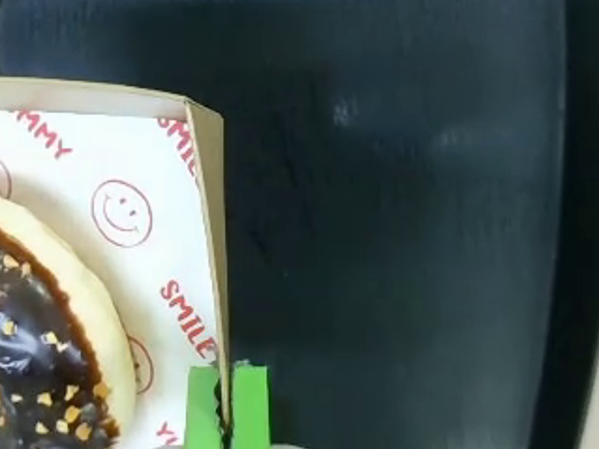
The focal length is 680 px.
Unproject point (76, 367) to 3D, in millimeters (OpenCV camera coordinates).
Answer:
(-49, 32, 142)

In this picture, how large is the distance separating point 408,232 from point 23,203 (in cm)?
17.4

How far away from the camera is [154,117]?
0.142 metres

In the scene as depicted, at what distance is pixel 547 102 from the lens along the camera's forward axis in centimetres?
26.4

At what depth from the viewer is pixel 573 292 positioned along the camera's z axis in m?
0.275

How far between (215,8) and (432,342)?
0.172 m

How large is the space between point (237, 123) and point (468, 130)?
0.096m

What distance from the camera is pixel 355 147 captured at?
279 mm

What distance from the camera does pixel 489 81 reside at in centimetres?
26.5

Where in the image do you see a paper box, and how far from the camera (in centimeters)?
(47, 166), 15.0 centimeters

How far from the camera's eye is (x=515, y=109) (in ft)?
0.875

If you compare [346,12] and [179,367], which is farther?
[346,12]

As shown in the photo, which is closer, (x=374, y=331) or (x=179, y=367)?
(x=179, y=367)

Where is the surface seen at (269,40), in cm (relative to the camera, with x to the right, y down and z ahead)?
(-1.1, -7.5, 27.1)

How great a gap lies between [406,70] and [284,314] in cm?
11.9

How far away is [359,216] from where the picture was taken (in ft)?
0.942

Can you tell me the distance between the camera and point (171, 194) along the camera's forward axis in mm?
147
